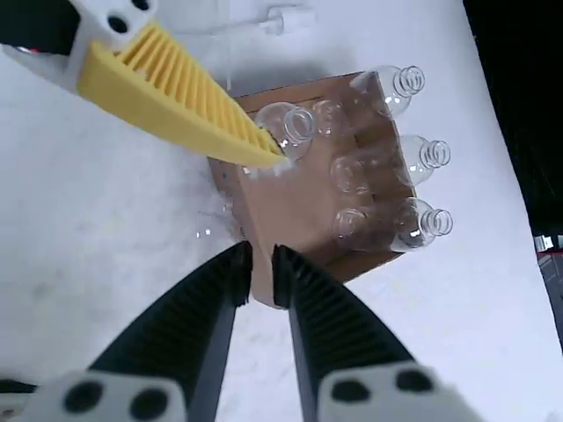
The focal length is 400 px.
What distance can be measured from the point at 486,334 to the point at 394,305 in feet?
0.45

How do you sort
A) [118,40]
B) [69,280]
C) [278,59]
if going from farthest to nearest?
1. [278,59]
2. [69,280]
3. [118,40]

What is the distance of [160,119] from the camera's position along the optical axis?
119 millimetres

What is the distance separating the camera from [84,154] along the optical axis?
29.7cm

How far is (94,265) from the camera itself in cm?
28.8

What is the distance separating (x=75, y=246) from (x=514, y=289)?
486mm

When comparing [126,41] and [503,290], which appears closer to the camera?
[126,41]

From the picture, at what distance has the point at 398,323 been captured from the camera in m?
0.41

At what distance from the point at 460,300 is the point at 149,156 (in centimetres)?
36.3

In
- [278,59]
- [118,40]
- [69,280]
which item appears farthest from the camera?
[278,59]

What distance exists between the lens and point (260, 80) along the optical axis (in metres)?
0.38

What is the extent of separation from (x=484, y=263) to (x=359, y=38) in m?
0.30

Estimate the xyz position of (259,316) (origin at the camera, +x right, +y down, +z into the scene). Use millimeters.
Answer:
(-15, 96, 345)

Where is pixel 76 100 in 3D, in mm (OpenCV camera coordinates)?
(-150, -79, 300)

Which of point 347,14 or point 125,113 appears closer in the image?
point 125,113

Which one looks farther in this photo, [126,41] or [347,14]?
[347,14]

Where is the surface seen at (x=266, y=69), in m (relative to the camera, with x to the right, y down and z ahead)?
(-0.009, -0.132, 0.385)

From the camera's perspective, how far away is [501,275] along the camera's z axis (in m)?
0.48

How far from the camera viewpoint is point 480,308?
0.46m

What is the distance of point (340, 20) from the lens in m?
0.44

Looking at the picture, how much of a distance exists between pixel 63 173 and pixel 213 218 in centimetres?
11.6

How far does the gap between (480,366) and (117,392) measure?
47.2 centimetres

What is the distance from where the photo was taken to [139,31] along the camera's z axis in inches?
4.54
